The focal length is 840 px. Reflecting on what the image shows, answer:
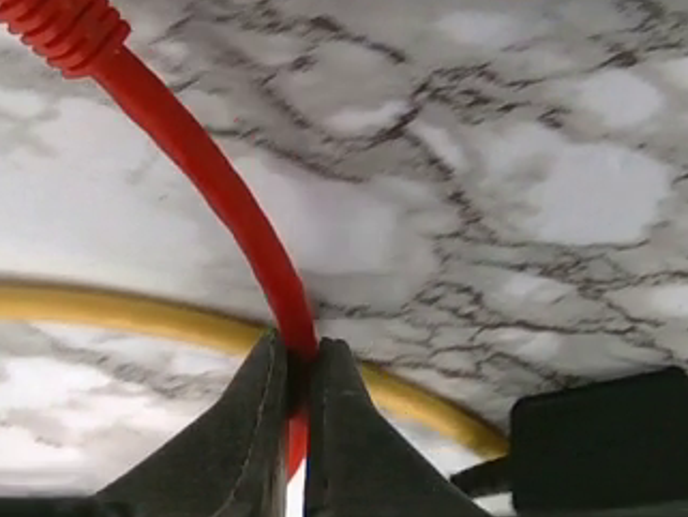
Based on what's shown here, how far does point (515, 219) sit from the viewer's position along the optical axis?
0.130 meters

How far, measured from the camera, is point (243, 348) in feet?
0.520

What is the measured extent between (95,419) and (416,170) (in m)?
0.108

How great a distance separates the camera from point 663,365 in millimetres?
153

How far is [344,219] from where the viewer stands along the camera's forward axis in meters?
0.135

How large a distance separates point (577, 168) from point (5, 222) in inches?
3.77

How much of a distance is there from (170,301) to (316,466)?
7.5cm

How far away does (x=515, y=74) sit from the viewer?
111 millimetres

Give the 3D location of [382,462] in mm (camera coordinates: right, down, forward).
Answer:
(4, 22, 89)

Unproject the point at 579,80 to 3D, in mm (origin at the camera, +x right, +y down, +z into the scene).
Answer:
(31, -23, 110)

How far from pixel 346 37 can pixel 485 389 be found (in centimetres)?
8.2

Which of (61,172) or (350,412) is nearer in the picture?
(350,412)

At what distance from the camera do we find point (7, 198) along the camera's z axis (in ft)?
0.462

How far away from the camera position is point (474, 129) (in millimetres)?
118

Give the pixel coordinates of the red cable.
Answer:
(213, 189)

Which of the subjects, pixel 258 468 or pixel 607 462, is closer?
pixel 258 468

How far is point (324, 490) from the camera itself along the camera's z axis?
0.267 ft
